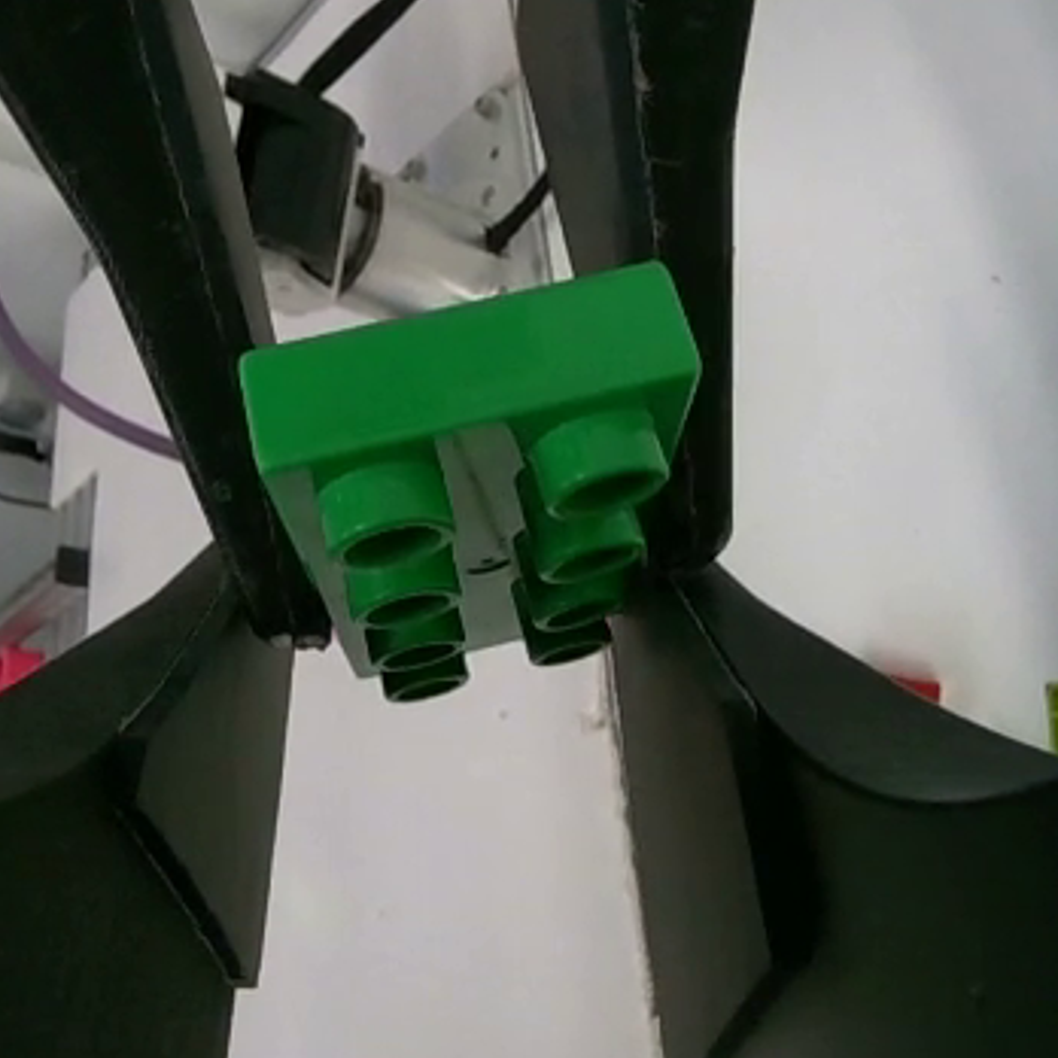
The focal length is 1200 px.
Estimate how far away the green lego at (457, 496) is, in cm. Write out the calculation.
Real size ≈ 2.9 cm
Edges: (294, 534), (674, 448)
Size in pixels = √((674 - 294)² + (534 - 448)²) = 390 px
Depth = focal length × real size / size in pixels = 1200 × 2.9 / 390 = 8.9 cm
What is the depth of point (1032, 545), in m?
0.341
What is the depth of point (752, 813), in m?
0.078
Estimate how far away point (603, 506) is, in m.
0.088
